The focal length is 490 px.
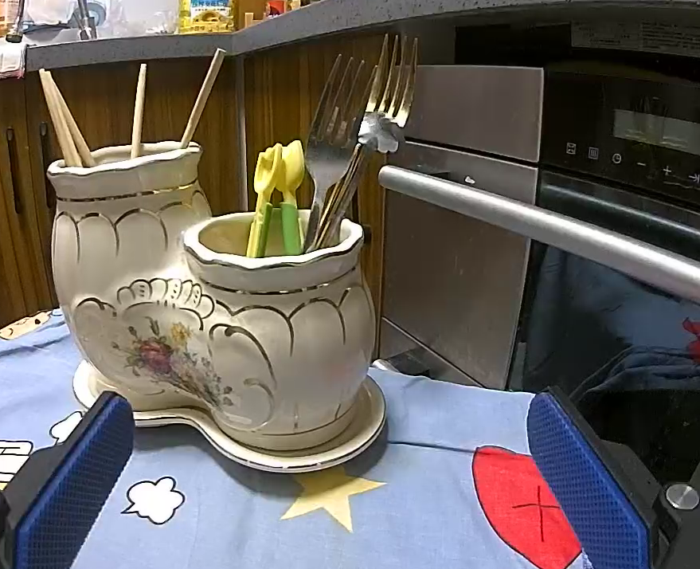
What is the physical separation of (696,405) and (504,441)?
196 mm

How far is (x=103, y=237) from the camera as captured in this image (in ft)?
0.66

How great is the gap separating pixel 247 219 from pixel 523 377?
28.9 cm

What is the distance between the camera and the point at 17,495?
6.6 centimetres

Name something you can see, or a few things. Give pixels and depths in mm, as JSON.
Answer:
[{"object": "long handle", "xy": [651, 257], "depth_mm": 236}]

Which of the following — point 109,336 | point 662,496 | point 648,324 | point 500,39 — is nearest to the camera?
point 662,496

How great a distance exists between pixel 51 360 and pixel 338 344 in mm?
232

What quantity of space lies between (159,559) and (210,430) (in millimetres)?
72

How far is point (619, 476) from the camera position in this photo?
0.08 m

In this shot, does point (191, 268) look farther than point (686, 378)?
No

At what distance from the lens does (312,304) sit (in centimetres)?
19.8

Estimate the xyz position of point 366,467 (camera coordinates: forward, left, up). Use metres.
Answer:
(0.240, -0.009, -0.094)

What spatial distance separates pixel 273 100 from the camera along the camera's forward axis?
2.457 ft

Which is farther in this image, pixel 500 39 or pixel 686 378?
pixel 500 39

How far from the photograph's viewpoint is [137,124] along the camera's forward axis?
255 millimetres

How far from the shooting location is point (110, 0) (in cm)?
109.4

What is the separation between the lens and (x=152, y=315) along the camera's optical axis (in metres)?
0.21

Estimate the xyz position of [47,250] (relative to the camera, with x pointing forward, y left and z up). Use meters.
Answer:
(0.772, 0.551, 0.057)
